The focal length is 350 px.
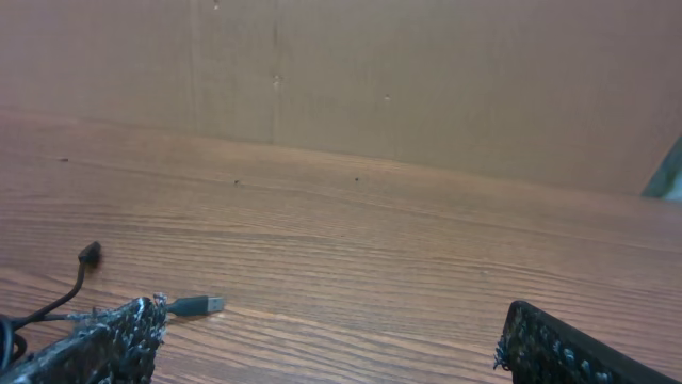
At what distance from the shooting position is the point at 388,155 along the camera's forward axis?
2.070 ft

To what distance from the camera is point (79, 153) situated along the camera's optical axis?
0.543 m

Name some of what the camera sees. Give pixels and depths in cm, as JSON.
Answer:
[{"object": "USB plug", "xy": [197, 305], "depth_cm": 30.2}, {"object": "brown wall", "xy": [426, 75], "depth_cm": 56.1}]

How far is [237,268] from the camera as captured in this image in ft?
1.173

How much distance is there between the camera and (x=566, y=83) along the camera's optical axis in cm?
54.2

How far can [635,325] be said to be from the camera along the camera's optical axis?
340 millimetres

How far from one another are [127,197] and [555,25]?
0.650m

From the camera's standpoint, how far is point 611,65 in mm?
522

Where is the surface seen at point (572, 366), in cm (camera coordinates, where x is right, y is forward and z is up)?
(4.7, 6.9, -3.5)

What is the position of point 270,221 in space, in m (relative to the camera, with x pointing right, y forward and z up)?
(-0.085, 0.435, -0.039)

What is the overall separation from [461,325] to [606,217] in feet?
1.229

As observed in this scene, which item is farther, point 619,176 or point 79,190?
point 619,176

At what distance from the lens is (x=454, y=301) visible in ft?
1.136

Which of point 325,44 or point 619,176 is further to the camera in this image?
point 619,176

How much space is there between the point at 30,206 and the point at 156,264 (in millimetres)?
202

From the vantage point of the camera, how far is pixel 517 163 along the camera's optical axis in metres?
0.610

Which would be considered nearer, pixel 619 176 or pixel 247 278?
pixel 247 278

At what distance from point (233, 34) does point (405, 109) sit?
12.23 inches
